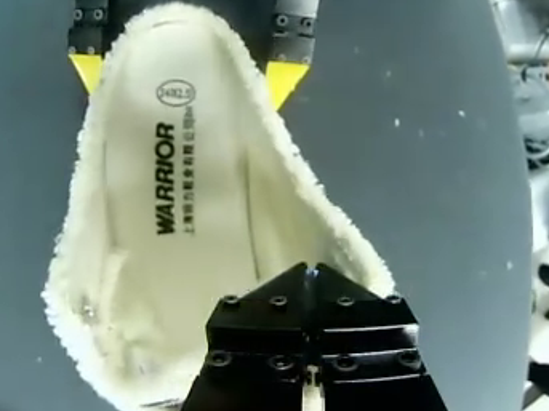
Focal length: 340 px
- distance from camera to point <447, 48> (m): 0.19
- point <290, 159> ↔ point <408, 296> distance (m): 0.14
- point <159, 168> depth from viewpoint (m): 0.14
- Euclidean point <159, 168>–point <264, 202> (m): 0.05
